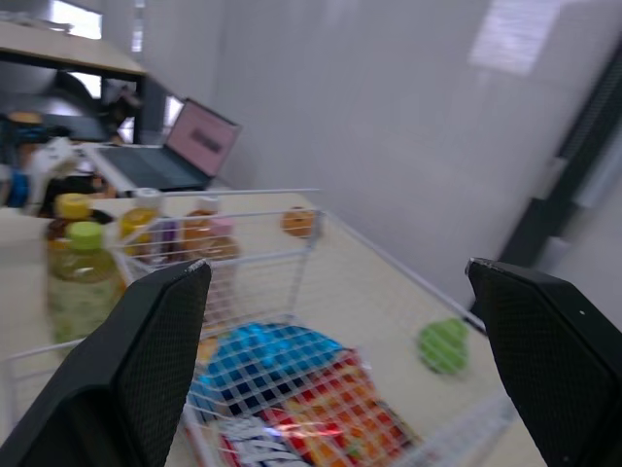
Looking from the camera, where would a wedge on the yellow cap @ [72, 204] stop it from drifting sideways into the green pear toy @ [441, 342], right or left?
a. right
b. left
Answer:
a
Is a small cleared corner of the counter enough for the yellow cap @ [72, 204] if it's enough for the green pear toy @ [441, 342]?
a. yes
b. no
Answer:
a
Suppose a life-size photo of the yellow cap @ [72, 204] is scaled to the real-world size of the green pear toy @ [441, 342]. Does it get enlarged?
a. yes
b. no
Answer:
a
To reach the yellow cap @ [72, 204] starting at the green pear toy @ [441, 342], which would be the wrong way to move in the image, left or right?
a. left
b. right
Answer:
b
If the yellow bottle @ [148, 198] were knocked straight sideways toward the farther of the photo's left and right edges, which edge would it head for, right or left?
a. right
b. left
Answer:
a
